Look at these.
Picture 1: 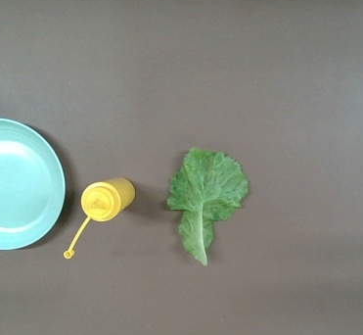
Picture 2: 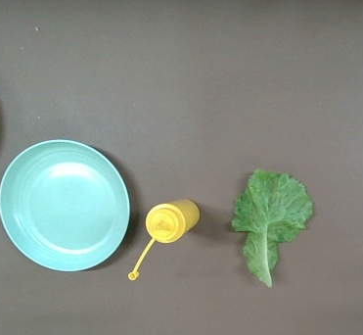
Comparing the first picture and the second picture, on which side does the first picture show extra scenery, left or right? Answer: Right
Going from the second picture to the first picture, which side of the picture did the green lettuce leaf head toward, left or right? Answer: Left
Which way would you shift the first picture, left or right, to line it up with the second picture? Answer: Right
